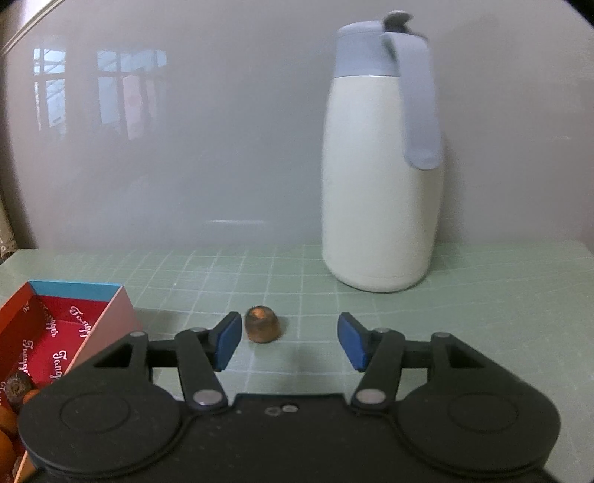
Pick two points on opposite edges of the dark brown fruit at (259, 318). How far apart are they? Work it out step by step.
Actual size ≈ 3.3 cm
Endpoints: (255, 306), (267, 342)
Size in pixels = √((267 − 255)² + (342 − 306)²) = 38 px
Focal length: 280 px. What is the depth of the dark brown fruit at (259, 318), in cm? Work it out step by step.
Depth = focal length × actual size ÷ size in pixels = 280 × 3.3 ÷ 38 = 24.3 cm
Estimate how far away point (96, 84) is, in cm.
31.1
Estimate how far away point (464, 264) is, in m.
0.313
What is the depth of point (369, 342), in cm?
9.4
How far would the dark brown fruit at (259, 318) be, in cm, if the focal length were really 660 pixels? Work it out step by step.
Depth = focal length × actual size ÷ size in pixels = 660 × 3.3 ÷ 38 = 57.3 cm
